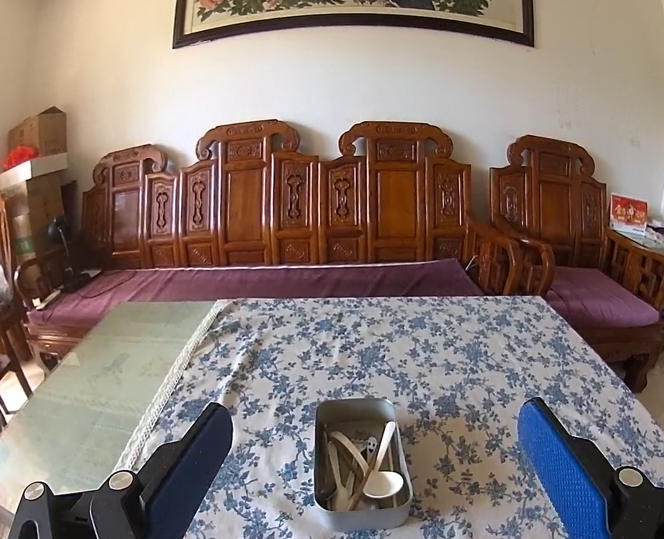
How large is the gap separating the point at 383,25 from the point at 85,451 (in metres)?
1.859

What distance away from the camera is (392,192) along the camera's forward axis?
1.585m

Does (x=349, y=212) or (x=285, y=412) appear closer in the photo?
(x=285, y=412)

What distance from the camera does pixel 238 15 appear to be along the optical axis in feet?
4.613

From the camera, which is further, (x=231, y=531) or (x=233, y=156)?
(x=233, y=156)

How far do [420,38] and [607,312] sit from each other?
145.9cm

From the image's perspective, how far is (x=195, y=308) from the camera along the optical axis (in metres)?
0.990

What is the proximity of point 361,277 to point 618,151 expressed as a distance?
1.617 meters

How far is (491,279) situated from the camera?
1.228 metres

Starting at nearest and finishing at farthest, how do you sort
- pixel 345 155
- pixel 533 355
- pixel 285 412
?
1. pixel 285 412
2. pixel 533 355
3. pixel 345 155

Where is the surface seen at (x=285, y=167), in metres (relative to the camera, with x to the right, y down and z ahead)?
(-0.223, -0.475, 1.610)

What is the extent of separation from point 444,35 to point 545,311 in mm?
1359

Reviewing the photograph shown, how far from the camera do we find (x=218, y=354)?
76.6 cm

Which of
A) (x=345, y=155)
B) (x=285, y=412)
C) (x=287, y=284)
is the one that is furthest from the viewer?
(x=345, y=155)

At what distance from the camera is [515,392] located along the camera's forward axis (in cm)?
58.6

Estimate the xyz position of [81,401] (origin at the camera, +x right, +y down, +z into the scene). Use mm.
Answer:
(-551, 260, 591)

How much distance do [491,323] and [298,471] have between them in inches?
24.38

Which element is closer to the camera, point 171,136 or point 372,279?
point 372,279

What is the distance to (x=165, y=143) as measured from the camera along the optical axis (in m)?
1.652

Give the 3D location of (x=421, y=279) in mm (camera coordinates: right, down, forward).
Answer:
(359, 38, 1412)

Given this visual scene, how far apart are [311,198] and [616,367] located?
1575 millimetres

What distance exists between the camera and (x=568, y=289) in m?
1.212

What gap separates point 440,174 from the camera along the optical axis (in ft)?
5.097
